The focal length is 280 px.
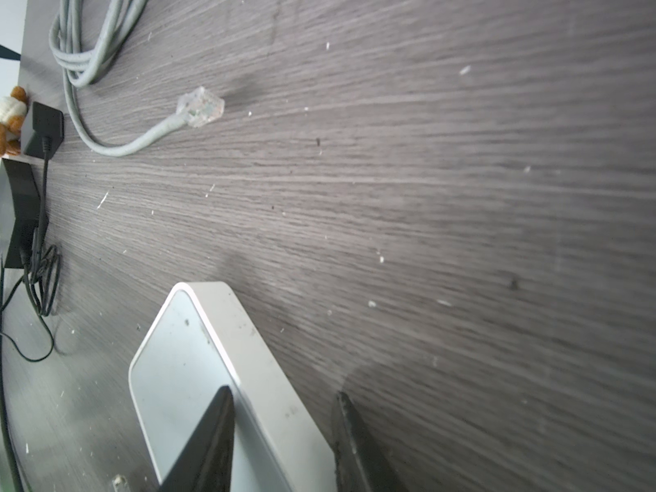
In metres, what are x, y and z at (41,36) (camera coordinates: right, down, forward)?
(-0.412, -0.284, 0.345)

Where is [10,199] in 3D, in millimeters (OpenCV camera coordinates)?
(-366, -51, 270)

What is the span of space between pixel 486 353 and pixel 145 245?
18.7 cm

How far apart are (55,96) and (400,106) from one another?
1.396 ft

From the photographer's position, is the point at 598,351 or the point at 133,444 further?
the point at 133,444

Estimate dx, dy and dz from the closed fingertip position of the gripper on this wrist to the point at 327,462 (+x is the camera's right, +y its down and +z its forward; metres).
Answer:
(0.014, 0.018, 0.002)

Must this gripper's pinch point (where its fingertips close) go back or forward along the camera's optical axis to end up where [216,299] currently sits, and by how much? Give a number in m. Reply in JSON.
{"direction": "forward", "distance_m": 0.019}

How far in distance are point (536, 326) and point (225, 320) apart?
99 millimetres

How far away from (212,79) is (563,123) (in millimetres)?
150

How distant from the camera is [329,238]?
0.105 metres

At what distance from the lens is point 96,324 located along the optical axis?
0.643 ft

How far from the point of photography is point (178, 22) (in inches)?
6.55

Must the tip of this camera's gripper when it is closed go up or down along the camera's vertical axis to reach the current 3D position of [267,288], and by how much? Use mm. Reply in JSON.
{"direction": "up", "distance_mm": 34}

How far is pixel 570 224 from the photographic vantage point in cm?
7.5

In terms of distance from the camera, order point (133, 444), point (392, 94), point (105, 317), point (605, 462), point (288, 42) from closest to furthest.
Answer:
point (605, 462) < point (392, 94) < point (288, 42) < point (133, 444) < point (105, 317)

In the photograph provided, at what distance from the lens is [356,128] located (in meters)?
0.103

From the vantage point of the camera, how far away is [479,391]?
3.16 inches

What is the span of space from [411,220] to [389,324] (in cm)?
3.2

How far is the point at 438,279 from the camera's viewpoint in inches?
3.43

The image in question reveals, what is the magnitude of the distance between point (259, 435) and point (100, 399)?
185mm

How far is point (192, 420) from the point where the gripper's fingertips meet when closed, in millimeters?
41

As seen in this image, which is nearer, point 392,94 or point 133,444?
point 392,94

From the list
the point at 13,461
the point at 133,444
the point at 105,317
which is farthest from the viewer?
the point at 13,461

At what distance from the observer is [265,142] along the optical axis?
0.406ft

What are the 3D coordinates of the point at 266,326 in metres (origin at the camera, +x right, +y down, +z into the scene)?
(-0.027, 0.032, 0.116)

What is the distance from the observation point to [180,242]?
0.489 ft

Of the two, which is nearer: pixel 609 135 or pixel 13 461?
pixel 609 135
